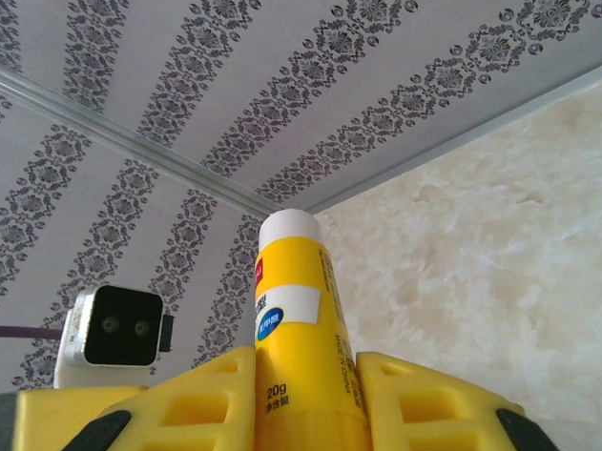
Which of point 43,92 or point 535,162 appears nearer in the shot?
point 535,162

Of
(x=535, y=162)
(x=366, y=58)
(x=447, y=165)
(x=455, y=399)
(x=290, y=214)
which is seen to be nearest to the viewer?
(x=455, y=399)

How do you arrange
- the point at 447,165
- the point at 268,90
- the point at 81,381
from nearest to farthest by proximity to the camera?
the point at 81,381 < the point at 447,165 < the point at 268,90

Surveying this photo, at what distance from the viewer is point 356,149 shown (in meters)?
0.64

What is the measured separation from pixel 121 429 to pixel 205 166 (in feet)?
2.57

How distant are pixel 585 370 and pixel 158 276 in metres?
0.67

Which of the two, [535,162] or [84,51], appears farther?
[84,51]

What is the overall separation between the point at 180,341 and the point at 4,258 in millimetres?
327

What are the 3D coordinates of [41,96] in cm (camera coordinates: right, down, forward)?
(-47.4, -23.5, 68.2)

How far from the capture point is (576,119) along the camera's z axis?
14.98 inches

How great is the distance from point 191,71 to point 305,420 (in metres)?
0.59

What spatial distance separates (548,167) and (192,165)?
0.64 metres

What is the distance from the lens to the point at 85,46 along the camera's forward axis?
57.1 cm

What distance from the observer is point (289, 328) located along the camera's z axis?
89 mm

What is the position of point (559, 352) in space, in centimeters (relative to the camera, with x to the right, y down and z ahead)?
(21.5, 10.6, 30.7)

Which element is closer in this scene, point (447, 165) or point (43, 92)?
point (447, 165)

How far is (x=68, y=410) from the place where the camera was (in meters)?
0.11

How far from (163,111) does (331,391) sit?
2.254ft

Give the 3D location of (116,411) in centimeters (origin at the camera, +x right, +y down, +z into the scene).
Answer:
(-3.2, 3.2, 6.4)

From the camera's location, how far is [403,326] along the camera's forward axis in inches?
18.14

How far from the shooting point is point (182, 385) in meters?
0.07

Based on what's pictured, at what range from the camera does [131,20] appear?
1.675 feet

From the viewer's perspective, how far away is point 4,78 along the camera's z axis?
0.66 meters
